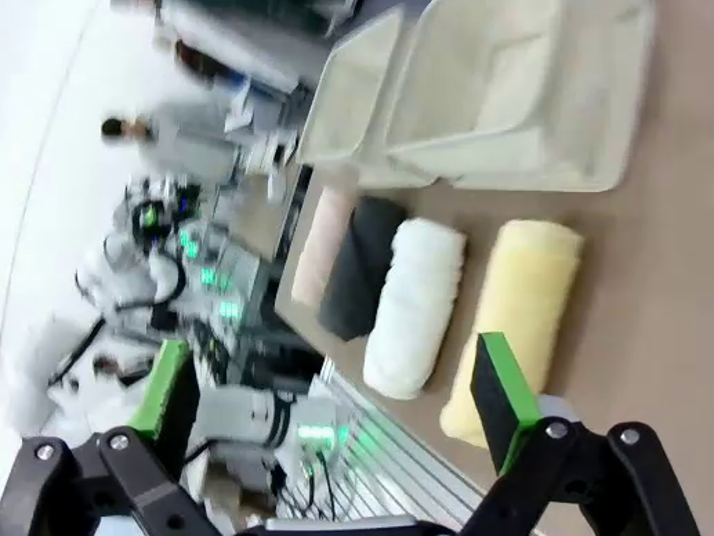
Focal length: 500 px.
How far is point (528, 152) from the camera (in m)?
0.416
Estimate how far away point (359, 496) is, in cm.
87.7
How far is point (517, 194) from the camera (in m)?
0.549
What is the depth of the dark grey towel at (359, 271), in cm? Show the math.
Physical size: about 21.2 cm
Edges: (340, 338), (382, 199)
Size in pixels = sqrt((382 - 340)^2 + (338 - 199)^2) = 145 px
Depth = focal length * physical size / size in pixels = 500 * 21.2 / 145 = 73.1 cm
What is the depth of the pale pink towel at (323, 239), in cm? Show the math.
Physical size: about 21.1 cm
Edges: (302, 303), (340, 192)
Size in pixels = sqrt((340 - 302)^2 + (303 - 192)^2) = 117 px
Depth = focal length * physical size / size in pixels = 500 * 21.1 / 117 = 90.2 cm
